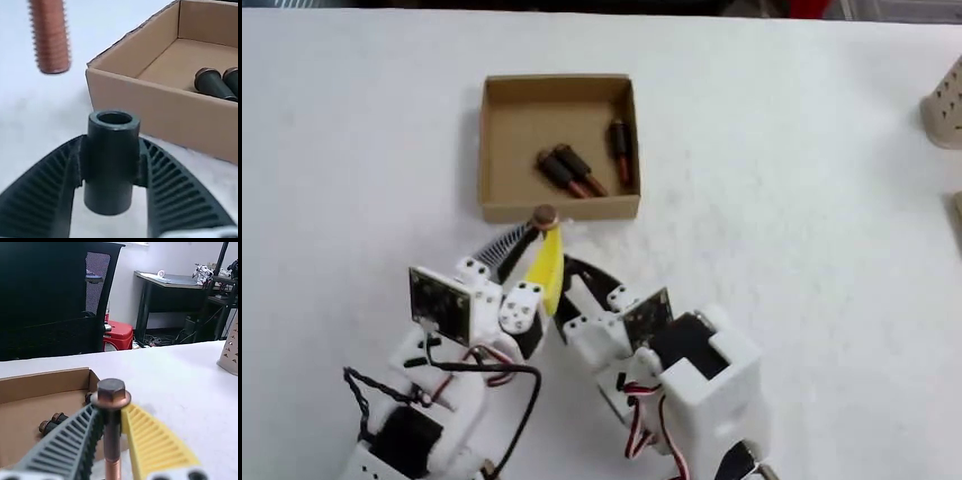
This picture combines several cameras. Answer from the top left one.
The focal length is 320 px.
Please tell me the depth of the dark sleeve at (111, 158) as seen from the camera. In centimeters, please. Estimated at 11.6 cm.
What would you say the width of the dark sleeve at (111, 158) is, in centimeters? roughly 2.5 cm
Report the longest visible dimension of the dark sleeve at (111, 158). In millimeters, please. 40 mm, roughly.
